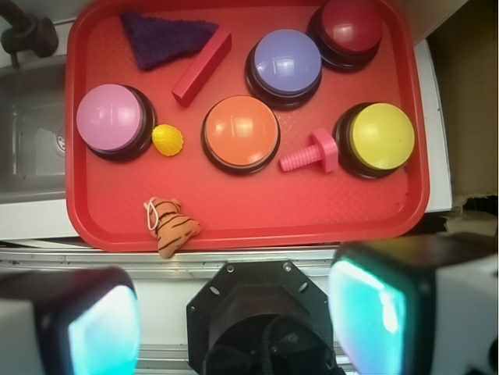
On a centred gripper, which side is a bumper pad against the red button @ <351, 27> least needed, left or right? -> Left.
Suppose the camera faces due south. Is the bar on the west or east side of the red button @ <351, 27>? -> East.
